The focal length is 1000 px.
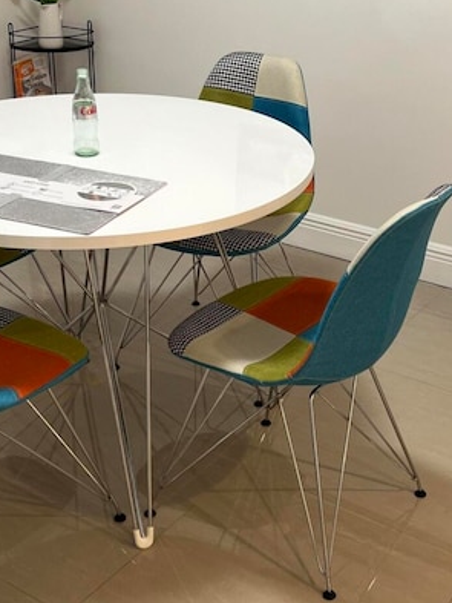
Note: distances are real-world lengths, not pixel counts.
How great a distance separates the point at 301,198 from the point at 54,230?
1171 mm

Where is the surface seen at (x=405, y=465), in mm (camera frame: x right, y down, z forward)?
(473, 432, 2644)

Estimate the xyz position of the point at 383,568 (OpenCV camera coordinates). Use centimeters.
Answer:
(36, 61, 229)

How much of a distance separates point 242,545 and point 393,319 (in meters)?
0.66

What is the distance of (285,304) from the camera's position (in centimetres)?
244

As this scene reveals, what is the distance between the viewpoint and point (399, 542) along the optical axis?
2.37 meters

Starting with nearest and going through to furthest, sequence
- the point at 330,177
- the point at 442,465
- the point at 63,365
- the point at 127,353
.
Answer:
the point at 63,365 < the point at 442,465 < the point at 127,353 < the point at 330,177

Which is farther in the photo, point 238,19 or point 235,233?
point 238,19

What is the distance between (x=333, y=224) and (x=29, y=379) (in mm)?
1994

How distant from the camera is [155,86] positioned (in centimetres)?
419

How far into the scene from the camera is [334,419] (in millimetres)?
2840

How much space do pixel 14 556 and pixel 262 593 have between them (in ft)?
1.91

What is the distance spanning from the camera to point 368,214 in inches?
149

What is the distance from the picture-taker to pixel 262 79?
3089 millimetres

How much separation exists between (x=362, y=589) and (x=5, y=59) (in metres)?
2.96

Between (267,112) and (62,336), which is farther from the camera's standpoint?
(267,112)

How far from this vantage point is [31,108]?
2.89 m

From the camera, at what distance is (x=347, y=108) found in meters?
3.68

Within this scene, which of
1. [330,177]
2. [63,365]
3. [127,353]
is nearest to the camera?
[63,365]

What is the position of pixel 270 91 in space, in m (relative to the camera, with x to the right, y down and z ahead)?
(0.14, -0.65, 3.08)

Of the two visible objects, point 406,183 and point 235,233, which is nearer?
point 235,233

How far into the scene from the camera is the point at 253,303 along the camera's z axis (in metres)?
2.45

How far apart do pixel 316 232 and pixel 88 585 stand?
6.59ft
